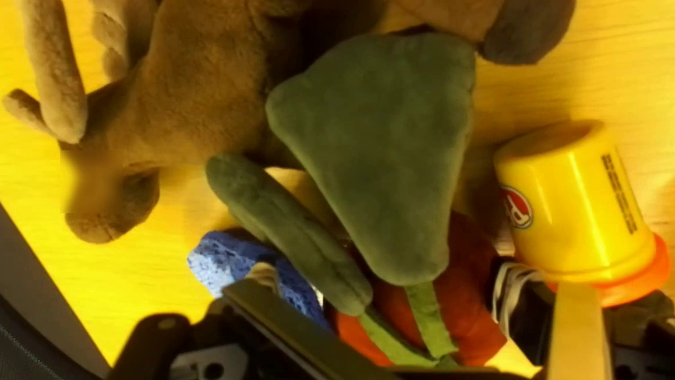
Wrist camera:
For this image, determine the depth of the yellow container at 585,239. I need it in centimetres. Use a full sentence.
The camera is separated from the yellow container at 585,239 by 14 cm.
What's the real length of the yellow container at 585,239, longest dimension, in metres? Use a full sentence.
End to end, the yellow container at 585,239 spans about 0.07 m.
